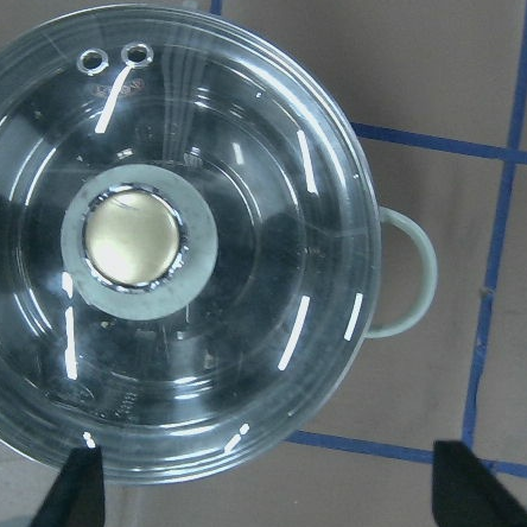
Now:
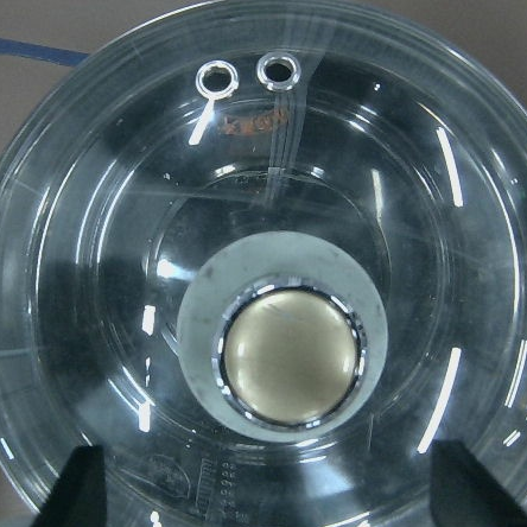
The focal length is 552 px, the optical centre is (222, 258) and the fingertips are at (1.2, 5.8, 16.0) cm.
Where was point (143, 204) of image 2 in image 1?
[60, 179]
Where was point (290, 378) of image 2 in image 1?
[131, 250]
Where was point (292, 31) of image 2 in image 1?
[152, 31]
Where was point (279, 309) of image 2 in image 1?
[125, 203]
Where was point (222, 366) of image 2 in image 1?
[84, 244]
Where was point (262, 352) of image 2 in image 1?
[111, 232]
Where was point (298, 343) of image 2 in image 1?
[139, 228]
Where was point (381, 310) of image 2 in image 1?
[211, 220]
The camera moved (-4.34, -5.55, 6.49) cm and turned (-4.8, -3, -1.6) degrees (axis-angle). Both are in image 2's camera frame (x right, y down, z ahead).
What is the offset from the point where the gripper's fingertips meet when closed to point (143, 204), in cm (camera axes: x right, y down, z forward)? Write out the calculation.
Match in image 1: (60, 179)
Lens distortion: small
Without the rotation = (60, 179) rotated by (4.8, 3, 1.6) degrees = (92, 128)
Disparity in y = 128 - 204 = -76 px
Pixels from centre = 128 - 258 = -130 px
Depth = (focal length * move down - pixels from centre * move ahead) / disparity = (552 * (-5.55) - (-130) * 6.49) / (-76) = (-3063.6 - (-843.7)) / (-76) = -2219.9 / (-76) = 29.2 cm
Right of the camera = (x - centre x) * depth / focal length = (143 - 222) * 29.2 / 552 = -4.2 cm
Down from the camera = (y - centre y) * depth / focal length = (204 - 258) * 29.2 / 552 = -2.9 cm
Offset = (right, down, depth) - fingertips = (-4.2, -2.9, 29.2) - (1.2, 5.8, 16.0) = (-5.4, -8.7, 13.2) cm
Between the fingers? no
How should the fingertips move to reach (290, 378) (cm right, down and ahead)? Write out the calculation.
Match in image 1: (131, 250)
Lens distortion: small
Without the rotation = (131, 250) rotated by (4.8, 3, 1.6) degrees = (161, 202)
Disparity in y = 202 - 378 = -176 px
Pixels from centre = 202 - 258 = -56 px
Depth = (focal length * move down - pixels from centre * move ahead) / disparity = (552 * (-5.55) - (-56) * 6.49) / (-176) = (-3063.6 - (-363.44)) / (-176) = -2700.16 / (-176) = 15.3 cm
Right of the camera = (x - centre x) * depth / focal length = (290 - 222) * 15.3 / 552 = 1.9 cm
Down from the camera = (y - centre y) * depth / focal length = (378 - 258) * 15.3 / 552 = 3.3 cm
Offset = (right, down, depth) - fingertips = (1.9, 3.3, 15.3) - (1.2, 5.8, 16.0) = (0.7, -2.5, -0.7) cm
Between the fingers? no
